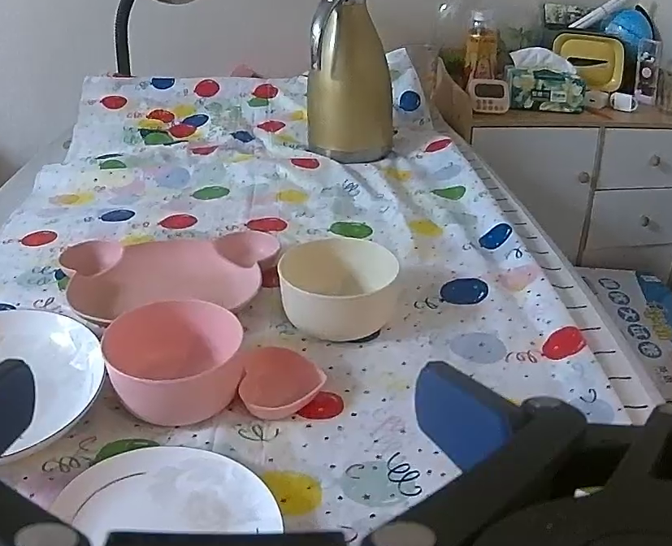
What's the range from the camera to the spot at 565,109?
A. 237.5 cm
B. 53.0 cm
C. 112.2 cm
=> C.
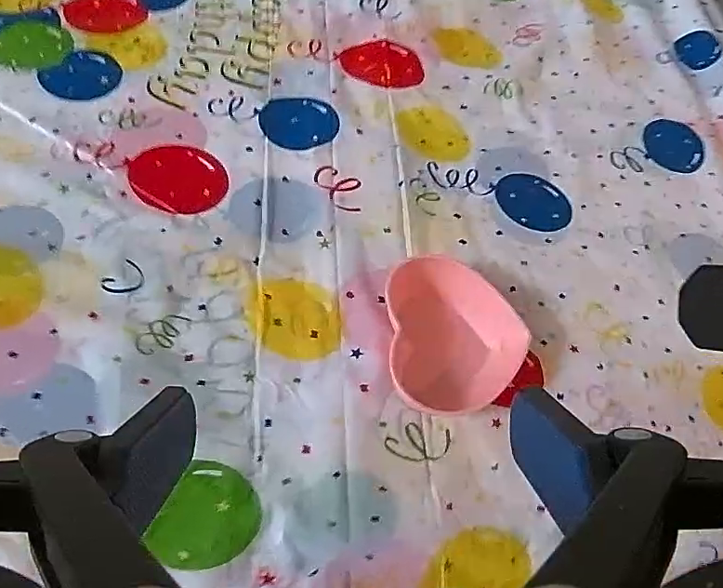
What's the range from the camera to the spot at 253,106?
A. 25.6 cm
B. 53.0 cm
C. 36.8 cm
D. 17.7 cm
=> C.
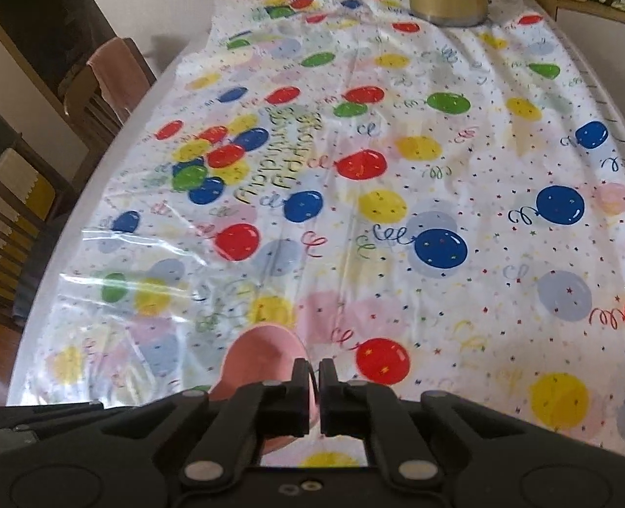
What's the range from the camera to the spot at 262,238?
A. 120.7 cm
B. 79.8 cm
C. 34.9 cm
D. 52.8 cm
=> C.
